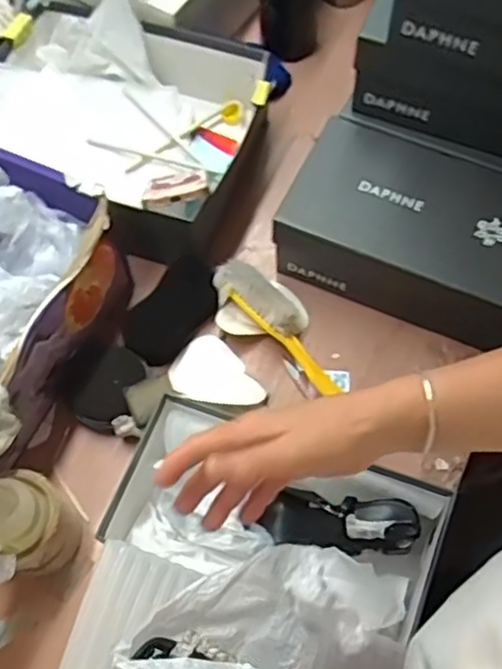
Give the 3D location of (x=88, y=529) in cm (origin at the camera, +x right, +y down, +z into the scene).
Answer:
(-16.8, 20.3, 67.1)

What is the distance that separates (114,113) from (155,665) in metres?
0.689

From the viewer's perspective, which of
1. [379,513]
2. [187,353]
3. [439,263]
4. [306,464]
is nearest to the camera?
[306,464]

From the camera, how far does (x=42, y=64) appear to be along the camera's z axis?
90.9cm

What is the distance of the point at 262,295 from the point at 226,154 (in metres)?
0.228

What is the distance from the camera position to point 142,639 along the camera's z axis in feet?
1.326

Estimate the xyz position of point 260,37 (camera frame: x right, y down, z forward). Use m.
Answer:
(0.014, -0.381, 0.960)

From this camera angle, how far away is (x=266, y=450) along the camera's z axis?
1.272ft

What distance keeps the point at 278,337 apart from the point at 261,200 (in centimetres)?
23.3

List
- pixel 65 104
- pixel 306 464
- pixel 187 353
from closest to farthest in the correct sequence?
pixel 306 464 < pixel 187 353 < pixel 65 104

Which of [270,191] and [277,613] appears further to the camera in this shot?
[270,191]

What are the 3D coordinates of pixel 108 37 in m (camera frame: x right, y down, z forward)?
(-0.169, -0.344, 0.870)

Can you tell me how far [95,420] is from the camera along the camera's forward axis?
711 millimetres

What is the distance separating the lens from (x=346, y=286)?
2.547ft

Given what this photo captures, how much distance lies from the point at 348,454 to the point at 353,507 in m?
0.225

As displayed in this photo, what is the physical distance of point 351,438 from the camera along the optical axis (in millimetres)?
399

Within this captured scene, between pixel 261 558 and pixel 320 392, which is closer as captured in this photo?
pixel 261 558

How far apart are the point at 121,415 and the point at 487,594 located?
0.422 metres

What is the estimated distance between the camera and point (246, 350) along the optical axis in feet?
2.498

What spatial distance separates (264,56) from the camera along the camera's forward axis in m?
0.850

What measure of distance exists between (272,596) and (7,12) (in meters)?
0.772

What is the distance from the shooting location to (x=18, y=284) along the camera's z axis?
0.637 m

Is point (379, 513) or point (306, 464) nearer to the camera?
point (306, 464)
